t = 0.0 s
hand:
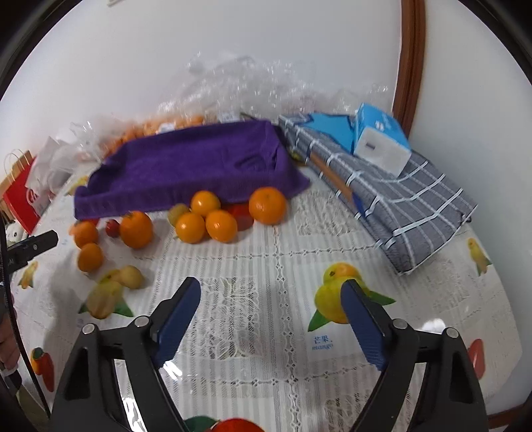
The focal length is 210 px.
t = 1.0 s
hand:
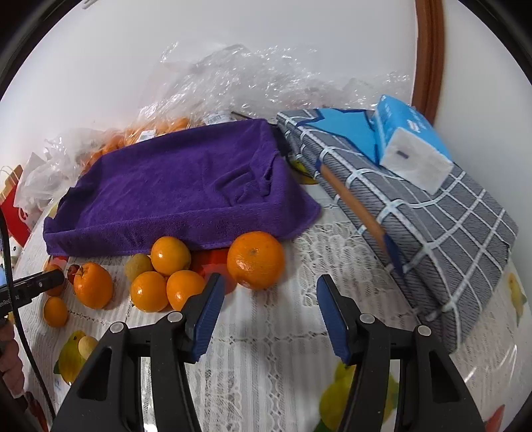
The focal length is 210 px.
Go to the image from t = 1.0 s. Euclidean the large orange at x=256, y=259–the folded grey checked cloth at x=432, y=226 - 6.4 inches
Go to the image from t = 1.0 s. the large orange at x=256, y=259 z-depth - 5.3 inches
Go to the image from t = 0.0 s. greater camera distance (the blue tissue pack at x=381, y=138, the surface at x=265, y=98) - The surface at x=265, y=98
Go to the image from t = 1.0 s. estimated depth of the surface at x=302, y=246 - 6.8 inches
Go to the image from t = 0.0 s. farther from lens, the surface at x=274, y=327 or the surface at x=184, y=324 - The surface at x=274, y=327
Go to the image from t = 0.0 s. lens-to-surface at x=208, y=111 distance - 16.6 inches
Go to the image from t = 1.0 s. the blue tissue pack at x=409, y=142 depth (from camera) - 6.5 inches
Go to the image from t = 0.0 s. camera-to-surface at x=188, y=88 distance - 16.2 inches
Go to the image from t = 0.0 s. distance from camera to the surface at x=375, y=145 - 10.3 inches
